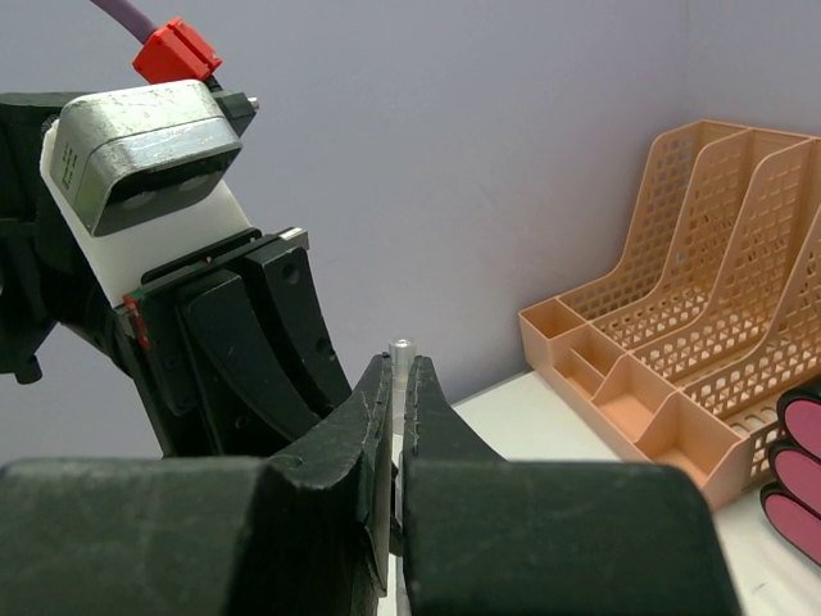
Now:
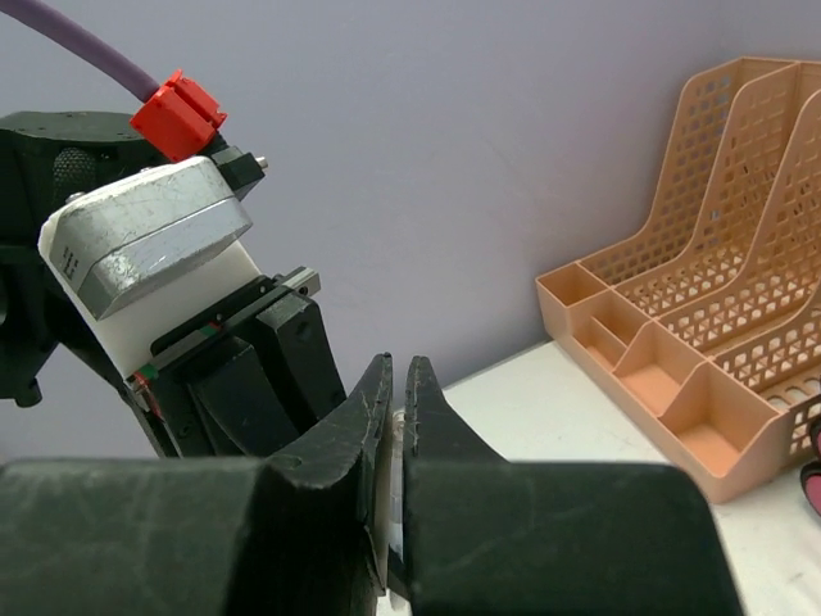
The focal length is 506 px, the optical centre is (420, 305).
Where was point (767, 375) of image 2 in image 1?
[729, 404]
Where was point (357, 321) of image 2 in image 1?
[350, 349]
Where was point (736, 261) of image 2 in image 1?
[699, 300]
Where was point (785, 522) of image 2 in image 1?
[748, 538]
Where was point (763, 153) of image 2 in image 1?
[722, 205]
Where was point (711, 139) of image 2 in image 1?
[676, 190]
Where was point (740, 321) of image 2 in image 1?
[704, 355]
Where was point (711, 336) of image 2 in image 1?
[678, 369]
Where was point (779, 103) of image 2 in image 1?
[734, 162]
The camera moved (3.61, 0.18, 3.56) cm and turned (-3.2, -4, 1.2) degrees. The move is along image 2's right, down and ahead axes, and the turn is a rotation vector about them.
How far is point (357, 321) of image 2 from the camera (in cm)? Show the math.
Match in image 1: (350, 349)
Lens distortion: small
Without the rotation = (350, 349) rotated by (3.2, 4, -1.2) degrees = (387, 321)
Shift in x = 387 − 357 = 30 px
Pixels from centre = 387 − 420 = -33 px
Depth = (focal length × move right − pixels from centre × move ahead) / shift = (506 × 3.61 − (-33) × 3.56) / 30 = (1826.66 − (-117.48)) / 30 = 1944.14 / 30 = 64.8 cm
